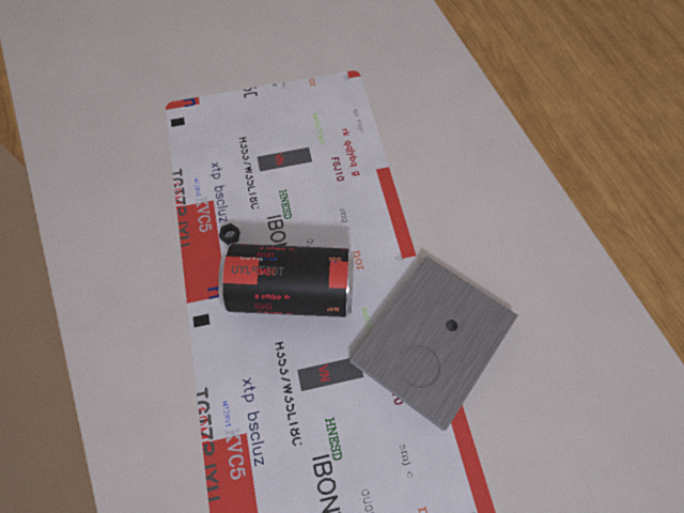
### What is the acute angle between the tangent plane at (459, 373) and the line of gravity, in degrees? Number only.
90

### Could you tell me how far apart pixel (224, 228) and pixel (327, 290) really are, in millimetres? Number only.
149

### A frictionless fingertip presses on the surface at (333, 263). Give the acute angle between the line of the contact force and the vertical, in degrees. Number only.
11

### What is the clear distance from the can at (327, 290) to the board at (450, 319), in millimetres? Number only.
25

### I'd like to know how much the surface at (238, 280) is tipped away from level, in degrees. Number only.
25

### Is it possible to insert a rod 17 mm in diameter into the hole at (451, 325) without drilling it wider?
No.

